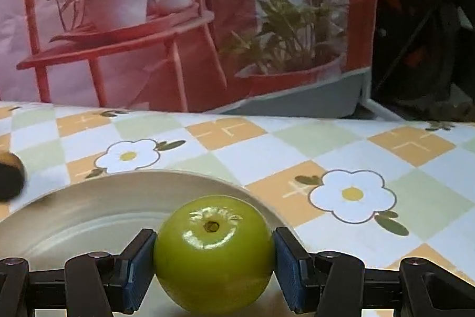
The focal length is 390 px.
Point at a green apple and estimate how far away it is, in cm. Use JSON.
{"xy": [213, 248], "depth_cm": 12.1}
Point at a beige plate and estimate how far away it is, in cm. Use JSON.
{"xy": [96, 214], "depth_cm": 23.9}
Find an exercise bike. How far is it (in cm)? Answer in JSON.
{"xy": [423, 51], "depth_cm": 102.4}
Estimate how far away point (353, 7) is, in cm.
101.6
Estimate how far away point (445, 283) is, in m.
0.075
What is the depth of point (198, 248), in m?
0.121
